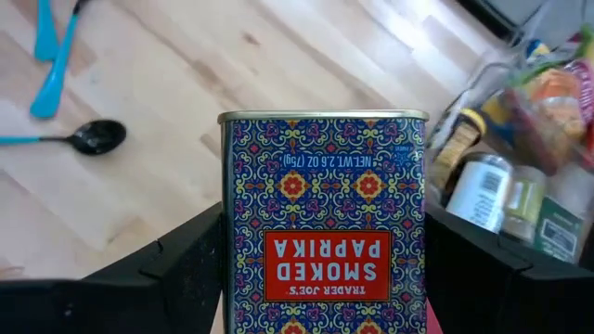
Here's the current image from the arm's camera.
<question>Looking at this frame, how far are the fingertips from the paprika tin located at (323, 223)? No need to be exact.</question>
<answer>About 2cm</answer>
